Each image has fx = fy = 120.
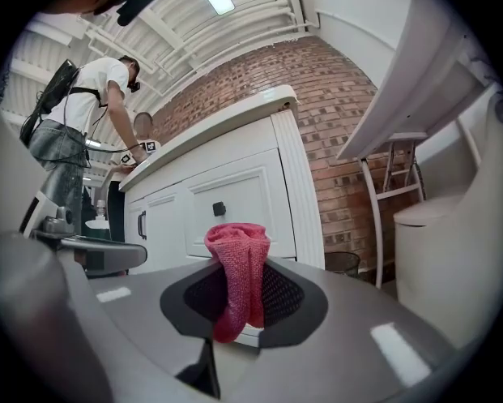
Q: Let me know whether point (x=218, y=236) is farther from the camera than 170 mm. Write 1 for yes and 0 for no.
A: 0
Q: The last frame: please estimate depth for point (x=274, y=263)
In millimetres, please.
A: 83 mm
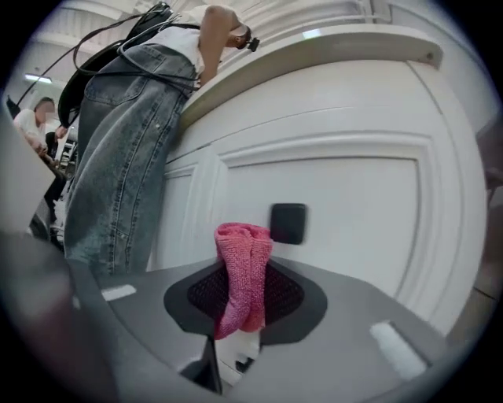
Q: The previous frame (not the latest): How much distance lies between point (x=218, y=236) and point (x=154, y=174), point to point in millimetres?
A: 528 mm
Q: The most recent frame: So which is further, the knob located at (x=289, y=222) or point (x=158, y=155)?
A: point (x=158, y=155)
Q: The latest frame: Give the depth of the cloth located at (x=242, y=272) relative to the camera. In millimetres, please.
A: 79 mm
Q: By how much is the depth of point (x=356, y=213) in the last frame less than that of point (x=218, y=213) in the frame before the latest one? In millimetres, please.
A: 198 mm
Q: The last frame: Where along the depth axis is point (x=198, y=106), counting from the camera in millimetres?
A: 207 mm
